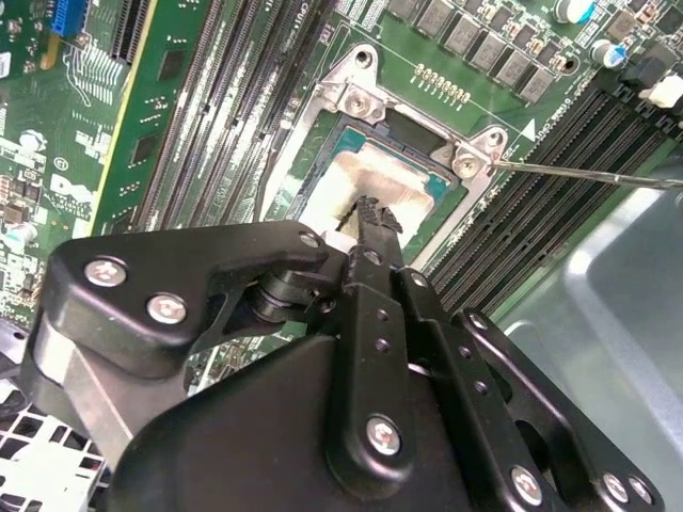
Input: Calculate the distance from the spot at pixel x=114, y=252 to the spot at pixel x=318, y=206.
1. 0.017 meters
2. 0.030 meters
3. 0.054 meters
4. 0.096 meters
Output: 4.
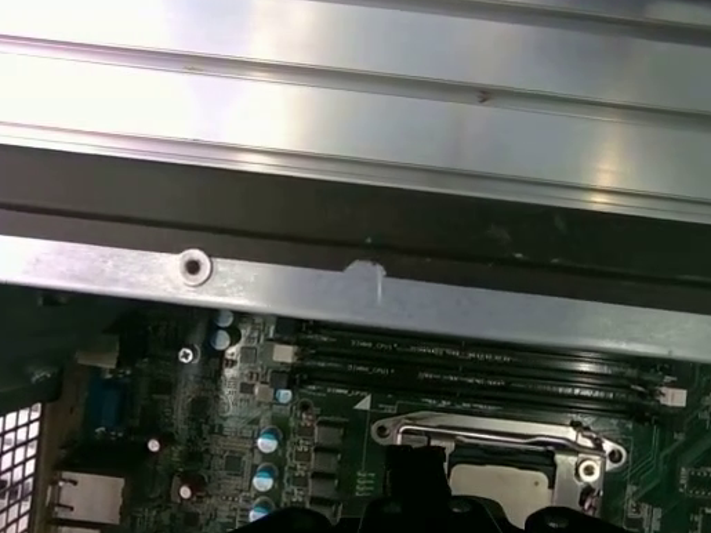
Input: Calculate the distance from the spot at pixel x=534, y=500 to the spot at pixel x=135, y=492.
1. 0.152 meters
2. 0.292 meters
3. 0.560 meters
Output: 1.
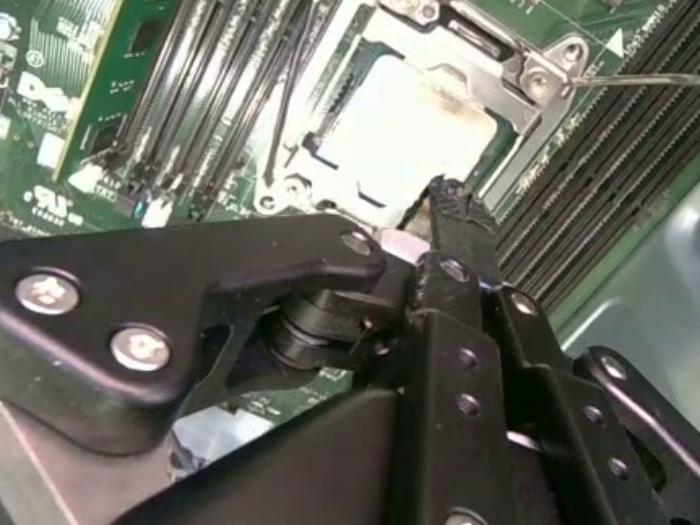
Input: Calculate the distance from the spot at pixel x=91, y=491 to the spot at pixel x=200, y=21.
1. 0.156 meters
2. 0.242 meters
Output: 1.
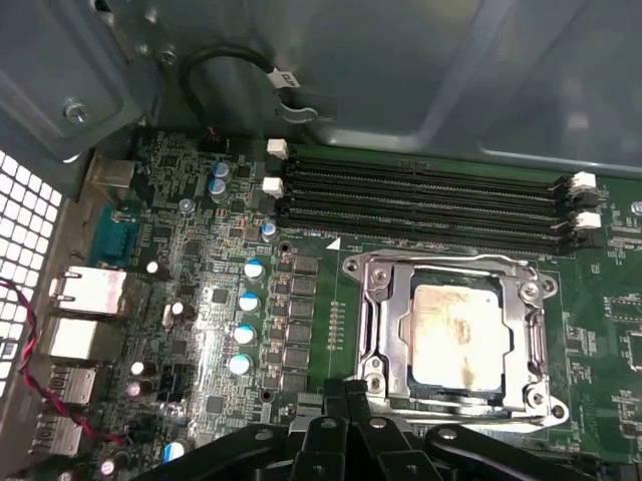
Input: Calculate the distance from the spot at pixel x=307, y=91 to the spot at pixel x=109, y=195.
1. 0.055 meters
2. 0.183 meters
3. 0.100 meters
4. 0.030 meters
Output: 3.
